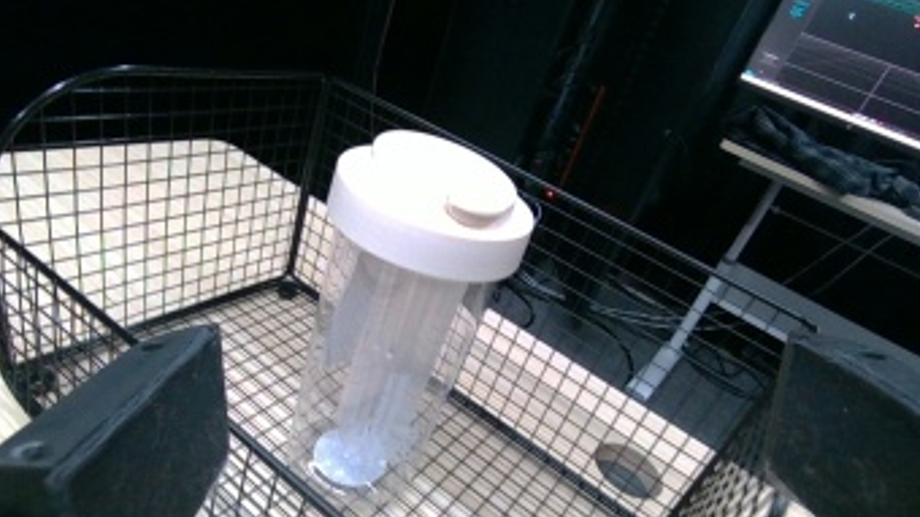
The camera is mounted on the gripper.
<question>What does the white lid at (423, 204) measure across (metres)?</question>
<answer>About 0.078 m</answer>
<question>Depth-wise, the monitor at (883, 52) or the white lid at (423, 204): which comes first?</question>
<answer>The white lid</answer>
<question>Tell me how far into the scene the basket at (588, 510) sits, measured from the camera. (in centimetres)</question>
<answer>About 36.1 cm</answer>
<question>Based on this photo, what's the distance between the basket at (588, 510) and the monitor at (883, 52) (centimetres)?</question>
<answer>About 173.5 cm</answer>
